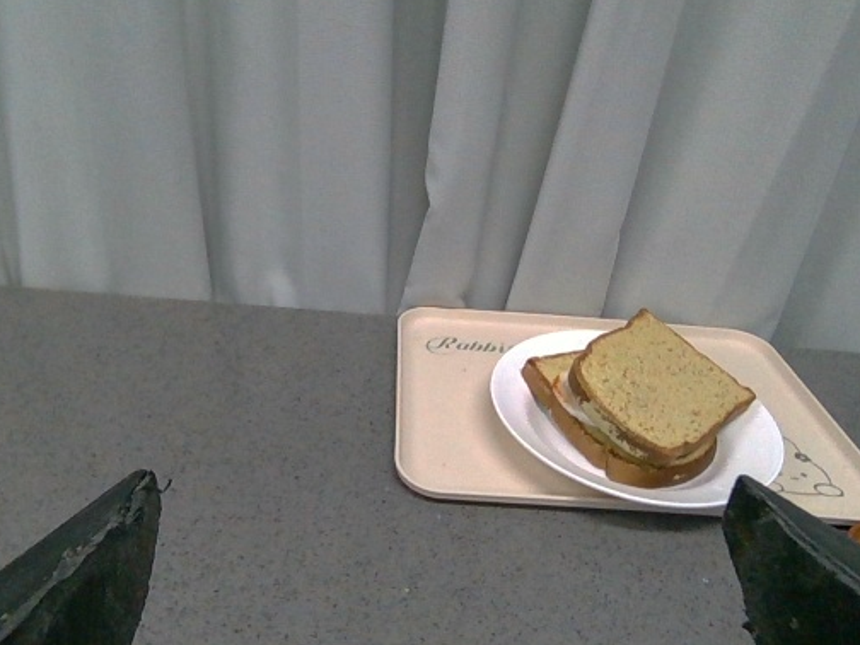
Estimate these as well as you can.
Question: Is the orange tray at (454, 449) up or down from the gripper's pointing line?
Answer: down

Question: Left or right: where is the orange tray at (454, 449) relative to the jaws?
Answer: right

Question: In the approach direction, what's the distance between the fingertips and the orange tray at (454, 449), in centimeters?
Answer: approximately 34.9 centimeters

